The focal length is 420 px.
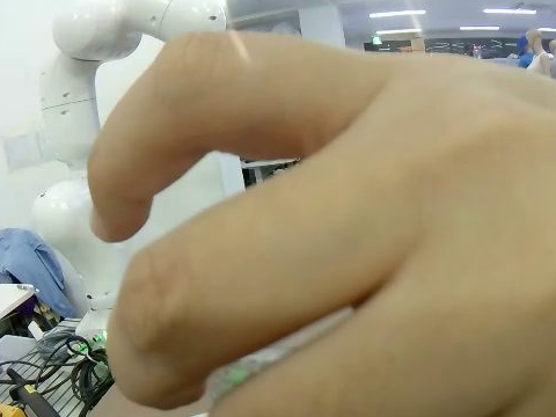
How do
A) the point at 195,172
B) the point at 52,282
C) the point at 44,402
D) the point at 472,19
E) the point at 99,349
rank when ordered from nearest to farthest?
the point at 44,402 < the point at 99,349 < the point at 195,172 < the point at 52,282 < the point at 472,19

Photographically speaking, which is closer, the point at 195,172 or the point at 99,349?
the point at 99,349

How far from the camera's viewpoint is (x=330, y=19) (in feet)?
16.603

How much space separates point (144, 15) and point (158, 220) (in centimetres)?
138.5

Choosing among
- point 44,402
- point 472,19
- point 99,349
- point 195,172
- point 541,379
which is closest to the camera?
point 541,379

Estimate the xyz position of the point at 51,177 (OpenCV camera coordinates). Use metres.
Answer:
(-1.282, -0.197, 2.162)

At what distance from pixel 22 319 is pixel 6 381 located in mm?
1606

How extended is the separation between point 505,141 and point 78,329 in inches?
34.20

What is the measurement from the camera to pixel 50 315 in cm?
207.3

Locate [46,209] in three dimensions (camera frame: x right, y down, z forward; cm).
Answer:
(-39.8, -0.7, 65.5)

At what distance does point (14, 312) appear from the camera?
83.91 inches

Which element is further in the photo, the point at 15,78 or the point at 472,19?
the point at 472,19

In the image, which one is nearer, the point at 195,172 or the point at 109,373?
the point at 109,373

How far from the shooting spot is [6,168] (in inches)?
87.50

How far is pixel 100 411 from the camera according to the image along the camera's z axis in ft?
1.588

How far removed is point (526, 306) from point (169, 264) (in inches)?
1.90

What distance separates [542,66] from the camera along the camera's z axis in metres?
3.280

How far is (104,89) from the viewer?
176.6 cm

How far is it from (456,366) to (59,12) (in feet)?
2.422

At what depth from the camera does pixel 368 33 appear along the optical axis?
5.044m

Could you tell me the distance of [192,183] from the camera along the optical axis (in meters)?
1.881

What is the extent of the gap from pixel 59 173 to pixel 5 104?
578 millimetres

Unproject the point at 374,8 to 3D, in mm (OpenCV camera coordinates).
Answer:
(1205, -2590, 4932)
